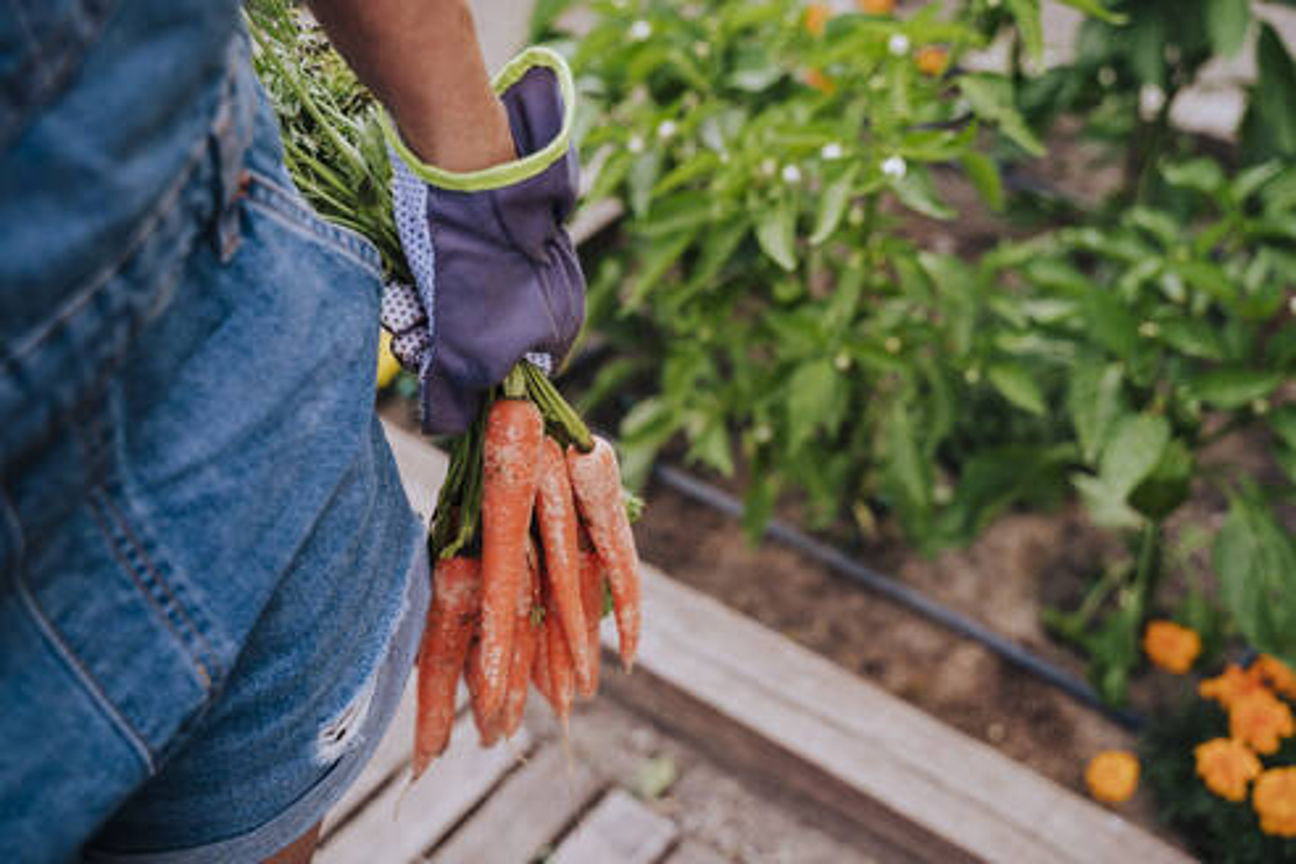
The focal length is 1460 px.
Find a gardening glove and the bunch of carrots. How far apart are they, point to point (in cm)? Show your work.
Gardening glove: at (488, 251), depth ~ 64.0 cm
Bunch of carrots: at (525, 567), depth ~ 77.2 cm
Gap in the image plane ~ 15.1 cm
Depth gap = 77.2 - 64.0 = 13.2 cm
Distance = sqrt(gap in the image plane**2 + depth gap**2) = sqrt(15.1**2 + 13.2**2) = 20.1 cm
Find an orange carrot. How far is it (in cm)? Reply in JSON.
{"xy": [504, 533], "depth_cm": 75.3}
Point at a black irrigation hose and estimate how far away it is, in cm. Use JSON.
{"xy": [902, 594], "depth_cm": 120.2}
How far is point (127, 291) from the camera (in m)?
0.506
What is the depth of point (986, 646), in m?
1.180
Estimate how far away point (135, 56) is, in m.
0.491
